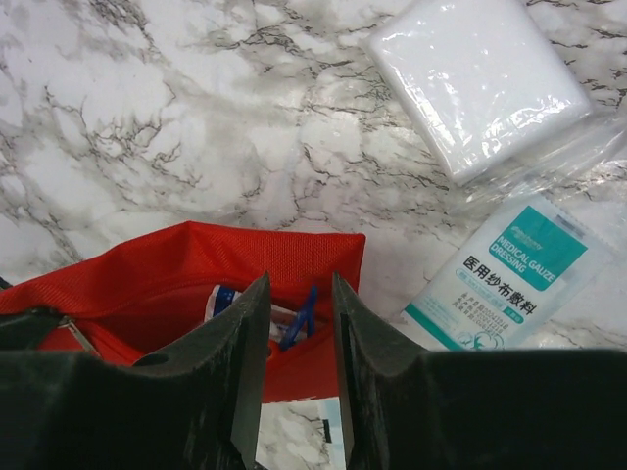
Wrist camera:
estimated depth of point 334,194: 25 centimeters
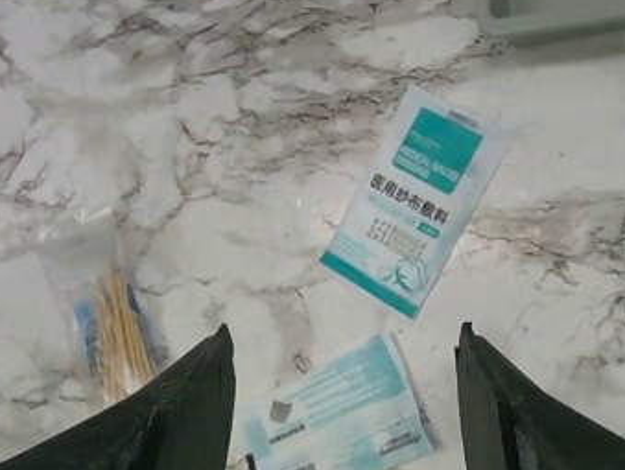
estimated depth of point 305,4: 40 centimeters
